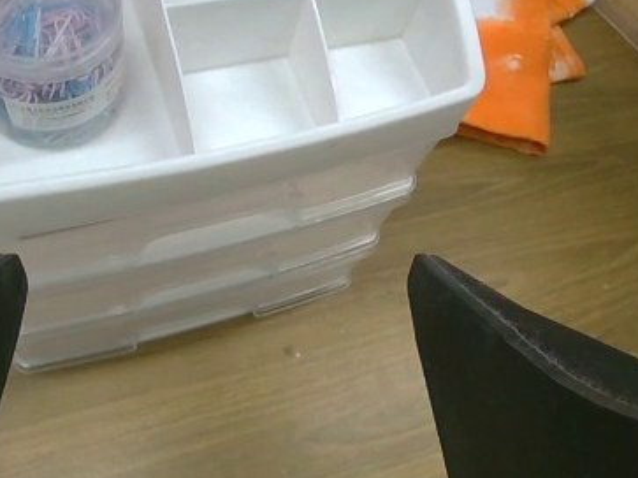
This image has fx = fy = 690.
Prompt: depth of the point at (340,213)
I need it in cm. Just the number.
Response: 36.7

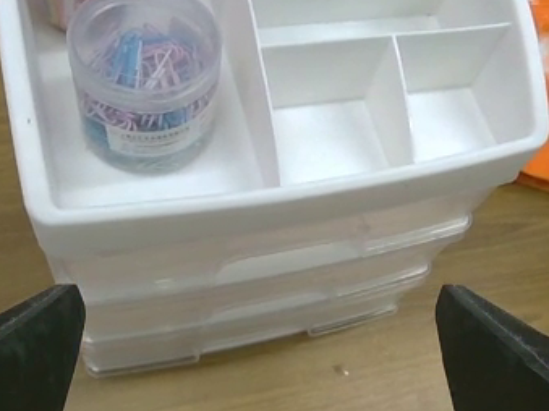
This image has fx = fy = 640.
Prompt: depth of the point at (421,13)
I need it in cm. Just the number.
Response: 35.0

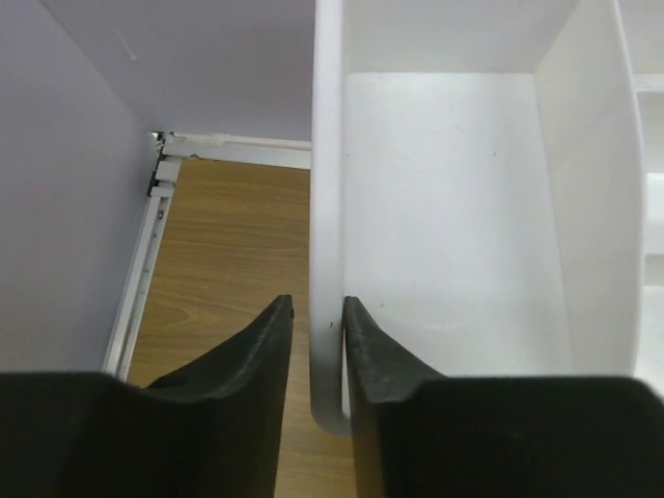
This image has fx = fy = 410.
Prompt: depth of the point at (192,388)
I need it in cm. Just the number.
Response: 6.9

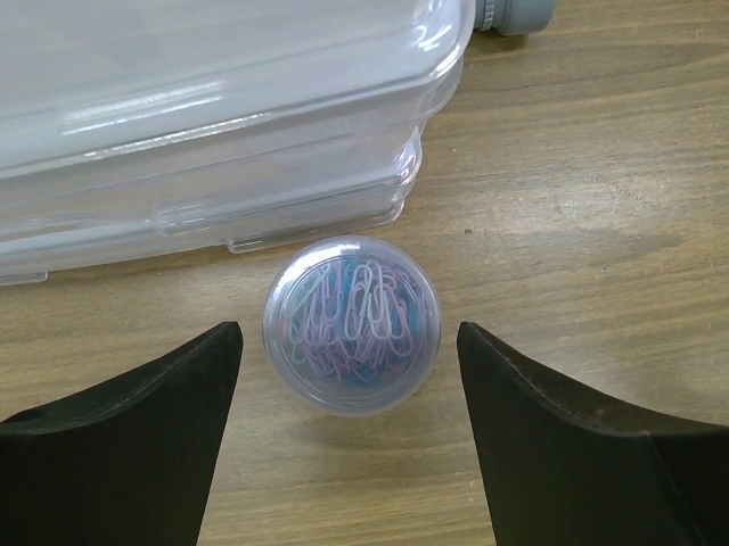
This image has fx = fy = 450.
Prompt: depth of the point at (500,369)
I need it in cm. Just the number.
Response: 10.6

